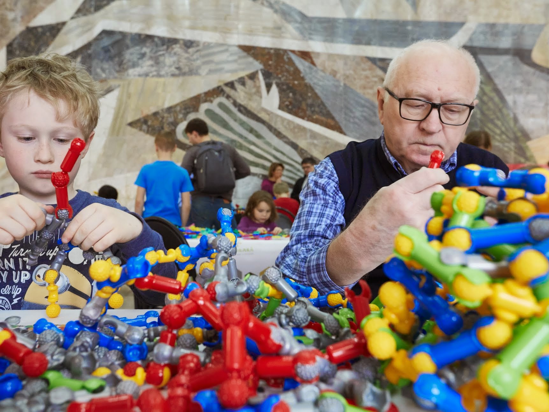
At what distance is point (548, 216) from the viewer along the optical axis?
0.41 m

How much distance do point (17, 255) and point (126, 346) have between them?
787mm

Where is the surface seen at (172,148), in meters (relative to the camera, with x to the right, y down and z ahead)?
(-0.90, -0.51, 4.04)

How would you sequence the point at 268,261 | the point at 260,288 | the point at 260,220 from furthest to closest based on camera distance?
1. the point at 260,220
2. the point at 268,261
3. the point at 260,288

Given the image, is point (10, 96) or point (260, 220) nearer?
point (10, 96)

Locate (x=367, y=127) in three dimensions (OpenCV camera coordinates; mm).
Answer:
(1423, -1194, 7092)

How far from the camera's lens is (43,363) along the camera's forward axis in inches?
18.6

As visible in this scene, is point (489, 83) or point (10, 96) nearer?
point (10, 96)

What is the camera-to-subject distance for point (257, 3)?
278 inches

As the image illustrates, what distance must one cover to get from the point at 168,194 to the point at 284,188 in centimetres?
256

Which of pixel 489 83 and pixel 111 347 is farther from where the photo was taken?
pixel 489 83

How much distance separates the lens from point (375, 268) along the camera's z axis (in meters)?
1.11

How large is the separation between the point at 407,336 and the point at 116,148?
6.82 meters

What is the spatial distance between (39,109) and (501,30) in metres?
7.73

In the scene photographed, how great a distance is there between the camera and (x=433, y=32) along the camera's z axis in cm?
722

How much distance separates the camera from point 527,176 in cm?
47

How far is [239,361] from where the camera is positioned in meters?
0.42

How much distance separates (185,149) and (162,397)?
667cm

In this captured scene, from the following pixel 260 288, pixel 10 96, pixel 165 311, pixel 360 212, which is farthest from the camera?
pixel 10 96

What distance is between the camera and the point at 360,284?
1.98ft

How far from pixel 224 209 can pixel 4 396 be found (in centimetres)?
43

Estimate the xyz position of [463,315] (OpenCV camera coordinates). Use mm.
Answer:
(183, 106, 450)

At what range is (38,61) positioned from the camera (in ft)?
4.04
